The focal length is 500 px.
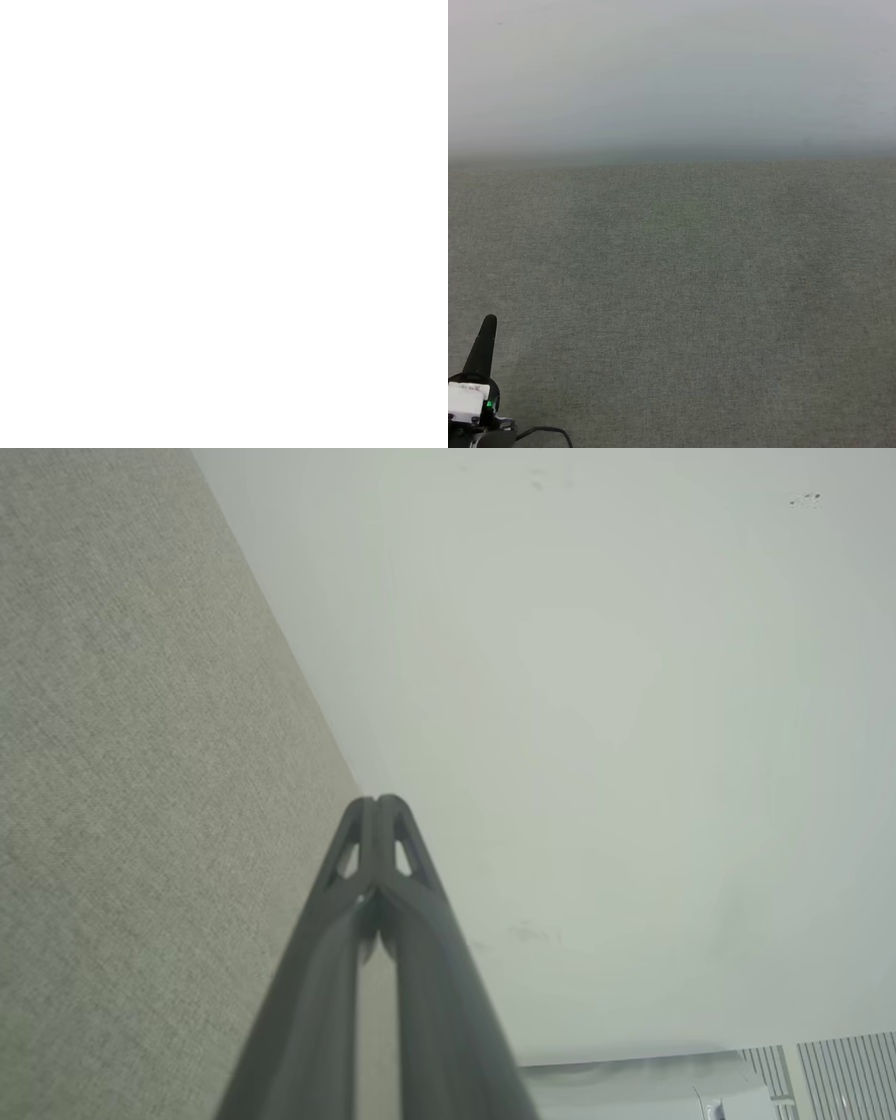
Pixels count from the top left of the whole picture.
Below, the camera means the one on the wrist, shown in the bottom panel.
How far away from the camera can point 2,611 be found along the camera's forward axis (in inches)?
6.01

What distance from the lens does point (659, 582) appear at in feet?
1.926

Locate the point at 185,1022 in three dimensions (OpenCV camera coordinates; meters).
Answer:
(-0.109, 0.100, 0.197)

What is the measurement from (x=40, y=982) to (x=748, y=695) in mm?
767

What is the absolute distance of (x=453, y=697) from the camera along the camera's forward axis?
659 mm

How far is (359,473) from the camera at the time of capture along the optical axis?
502mm

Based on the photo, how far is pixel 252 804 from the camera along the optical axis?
282 millimetres

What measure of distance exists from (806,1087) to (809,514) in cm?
125.7

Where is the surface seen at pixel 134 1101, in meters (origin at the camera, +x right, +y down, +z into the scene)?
(-0.113, 0.115, 0.168)

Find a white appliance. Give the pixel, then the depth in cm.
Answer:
(644, 1104), 114.8 cm

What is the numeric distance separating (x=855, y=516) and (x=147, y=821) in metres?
0.736

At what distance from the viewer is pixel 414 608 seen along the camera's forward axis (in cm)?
58.9

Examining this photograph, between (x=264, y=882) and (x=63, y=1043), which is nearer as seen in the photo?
(x=63, y=1043)

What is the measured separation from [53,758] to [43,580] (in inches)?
2.85

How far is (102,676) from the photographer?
0.191 m

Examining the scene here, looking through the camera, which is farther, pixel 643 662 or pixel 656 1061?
pixel 656 1061

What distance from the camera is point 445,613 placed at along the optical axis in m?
0.594

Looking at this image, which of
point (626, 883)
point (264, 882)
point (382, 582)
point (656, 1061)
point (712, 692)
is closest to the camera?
point (264, 882)
